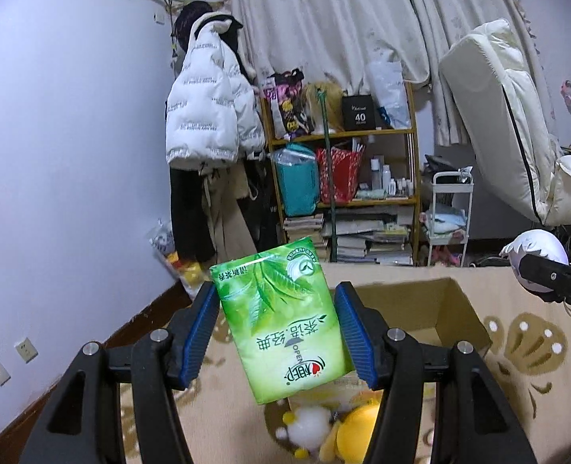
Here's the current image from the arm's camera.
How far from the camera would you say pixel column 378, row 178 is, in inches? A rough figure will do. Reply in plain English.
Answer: Pixel column 378, row 178 appears at a camera distance of 45 in.
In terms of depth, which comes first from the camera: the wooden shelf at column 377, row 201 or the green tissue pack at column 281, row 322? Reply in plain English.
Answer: Between the green tissue pack at column 281, row 322 and the wooden shelf at column 377, row 201, the nearer to the camera turns out to be the green tissue pack.
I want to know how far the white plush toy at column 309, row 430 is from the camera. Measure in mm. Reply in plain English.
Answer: The z-distance from the camera to the white plush toy at column 309, row 430 is 209 mm.
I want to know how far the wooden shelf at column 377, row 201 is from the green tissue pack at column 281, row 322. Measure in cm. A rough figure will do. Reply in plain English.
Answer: The direct distance between the wooden shelf at column 377, row 201 and the green tissue pack at column 281, row 322 works out to 109 cm.
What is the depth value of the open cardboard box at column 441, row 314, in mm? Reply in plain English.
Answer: The open cardboard box at column 441, row 314 is at a depth of 328 mm.
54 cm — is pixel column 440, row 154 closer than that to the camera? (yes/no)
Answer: No
